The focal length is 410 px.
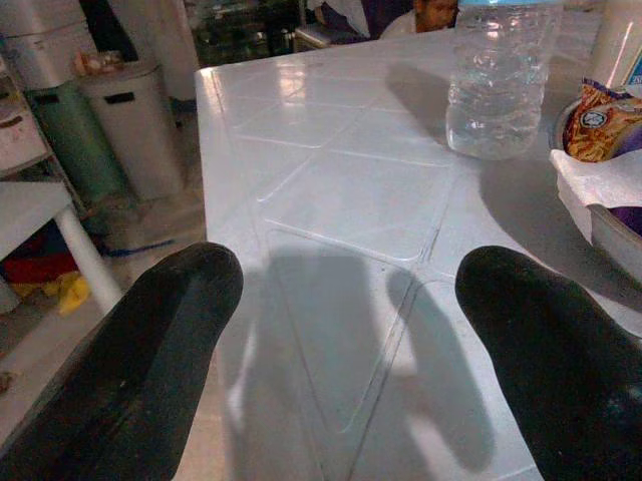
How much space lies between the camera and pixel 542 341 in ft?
0.233

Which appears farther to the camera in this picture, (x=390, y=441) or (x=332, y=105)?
(x=332, y=105)

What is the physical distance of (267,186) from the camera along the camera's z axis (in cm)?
27.7

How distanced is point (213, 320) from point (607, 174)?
0.583ft

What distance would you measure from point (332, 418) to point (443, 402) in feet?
0.121

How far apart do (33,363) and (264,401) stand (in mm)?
1113

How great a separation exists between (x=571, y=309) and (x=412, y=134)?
11.15 inches

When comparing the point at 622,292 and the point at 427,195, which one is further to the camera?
the point at 427,195

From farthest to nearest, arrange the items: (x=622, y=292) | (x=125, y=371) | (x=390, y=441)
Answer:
(x=622, y=292) > (x=390, y=441) > (x=125, y=371)

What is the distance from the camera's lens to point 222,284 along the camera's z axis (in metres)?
0.091

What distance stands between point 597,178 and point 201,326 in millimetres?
177

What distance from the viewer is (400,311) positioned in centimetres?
16.9

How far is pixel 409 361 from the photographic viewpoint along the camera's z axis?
0.148 m

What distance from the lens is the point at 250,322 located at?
17.1 cm

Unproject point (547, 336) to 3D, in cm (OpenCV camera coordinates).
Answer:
(3.9, 1.7, 7.0)

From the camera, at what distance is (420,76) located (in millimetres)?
494

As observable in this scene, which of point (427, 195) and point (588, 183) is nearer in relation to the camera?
point (588, 183)

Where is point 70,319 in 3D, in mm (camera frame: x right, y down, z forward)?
(-689, 215, 1097)

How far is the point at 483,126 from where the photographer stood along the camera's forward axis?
0.271 metres

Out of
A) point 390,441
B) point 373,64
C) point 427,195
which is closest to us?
point 390,441

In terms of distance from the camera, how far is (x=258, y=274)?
19.8 centimetres

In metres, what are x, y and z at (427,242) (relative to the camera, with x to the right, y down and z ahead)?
(0.053, 0.001, 0.207)

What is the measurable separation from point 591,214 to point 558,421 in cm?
12.3
